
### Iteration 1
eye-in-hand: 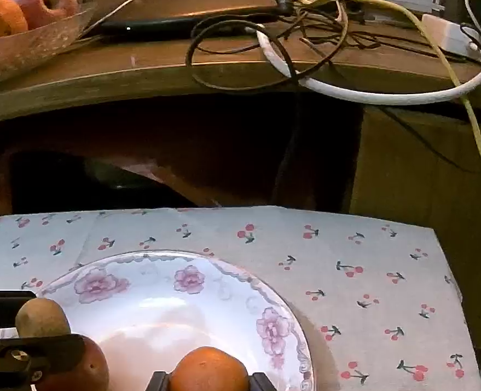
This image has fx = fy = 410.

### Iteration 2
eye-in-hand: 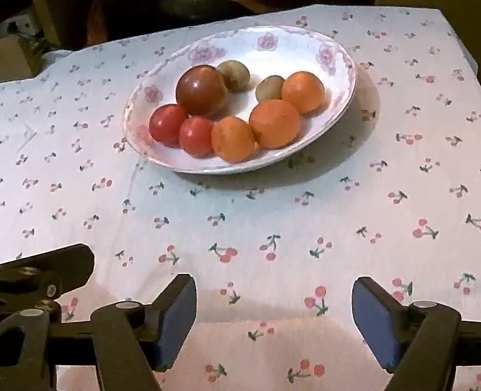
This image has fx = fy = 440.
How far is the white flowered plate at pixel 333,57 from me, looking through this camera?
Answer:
It's 13.1 inches away.
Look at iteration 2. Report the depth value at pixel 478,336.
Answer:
Looks like 3.1 inches.
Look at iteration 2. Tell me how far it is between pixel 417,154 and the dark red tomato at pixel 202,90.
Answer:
About 6.4 inches apart.
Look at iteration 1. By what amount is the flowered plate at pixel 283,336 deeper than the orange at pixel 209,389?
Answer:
Roughly 2.8 inches.
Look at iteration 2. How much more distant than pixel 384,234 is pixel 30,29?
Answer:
By about 10.3 inches.
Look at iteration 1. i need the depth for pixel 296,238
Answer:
Close to 11.3 inches.
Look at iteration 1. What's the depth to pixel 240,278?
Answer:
Maybe 8.8 inches.
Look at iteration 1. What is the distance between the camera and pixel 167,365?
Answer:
Looks like 8.1 inches.
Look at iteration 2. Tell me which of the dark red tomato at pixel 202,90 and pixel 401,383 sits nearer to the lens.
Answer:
Pixel 401,383 is nearer the lens.
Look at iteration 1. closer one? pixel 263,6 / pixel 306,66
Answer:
Pixel 306,66 is closest.
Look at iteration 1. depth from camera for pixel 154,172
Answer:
Depth: 13.7 inches.
